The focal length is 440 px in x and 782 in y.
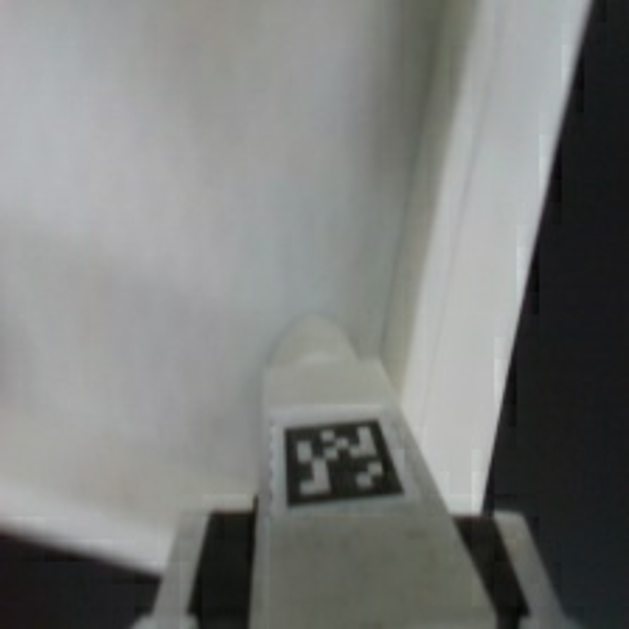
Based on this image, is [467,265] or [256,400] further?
[256,400]

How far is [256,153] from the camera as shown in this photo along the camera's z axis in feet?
0.438

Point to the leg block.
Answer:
(341, 450)

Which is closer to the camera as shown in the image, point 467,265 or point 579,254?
point 467,265

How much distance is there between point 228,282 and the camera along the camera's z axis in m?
0.138

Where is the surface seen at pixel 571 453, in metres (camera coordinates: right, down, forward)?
(0.090, 0.029, 0.158)

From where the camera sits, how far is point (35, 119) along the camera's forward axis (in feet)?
0.413

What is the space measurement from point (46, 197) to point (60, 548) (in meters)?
0.064

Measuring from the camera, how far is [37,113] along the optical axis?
0.126m

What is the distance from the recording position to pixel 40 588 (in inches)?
5.73

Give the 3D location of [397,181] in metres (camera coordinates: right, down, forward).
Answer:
(0.024, -0.023, 0.138)

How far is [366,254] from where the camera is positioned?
0.141m

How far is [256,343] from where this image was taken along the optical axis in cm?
14.1

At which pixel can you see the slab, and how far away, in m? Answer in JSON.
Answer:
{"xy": [169, 254], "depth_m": 0.135}

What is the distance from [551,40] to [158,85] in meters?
0.105

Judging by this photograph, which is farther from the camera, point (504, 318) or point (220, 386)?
point (220, 386)

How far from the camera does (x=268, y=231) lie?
13.7 centimetres
